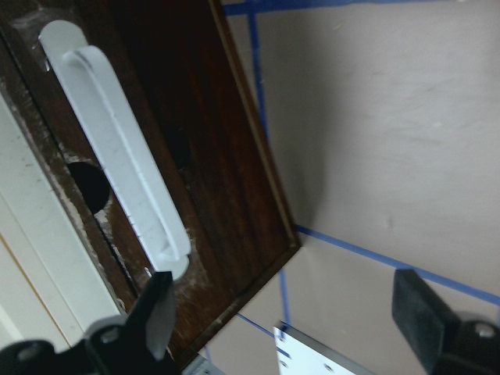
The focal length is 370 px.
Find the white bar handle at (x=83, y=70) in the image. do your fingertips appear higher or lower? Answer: lower
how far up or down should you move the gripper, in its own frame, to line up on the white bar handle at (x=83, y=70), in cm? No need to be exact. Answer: 9 up
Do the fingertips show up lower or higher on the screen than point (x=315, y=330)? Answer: higher
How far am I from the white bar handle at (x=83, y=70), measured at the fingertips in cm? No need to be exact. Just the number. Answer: 18
